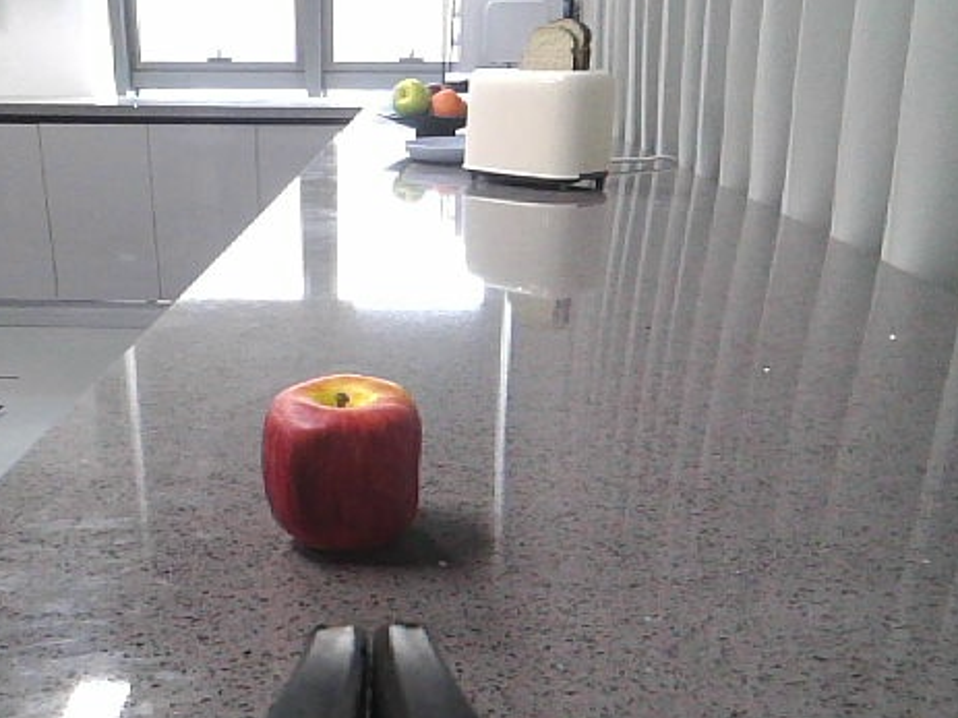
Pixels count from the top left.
Is the gripper's aim off the apple @ (x=342, y=435) by no more than 4 centimetres? Answer: No
What is the depth gap between the gripper fingertips and the apple @ (x=342, y=435), along the approach direction only? Round it. Reply in plain English. Answer: About 27 centimetres, forward only.
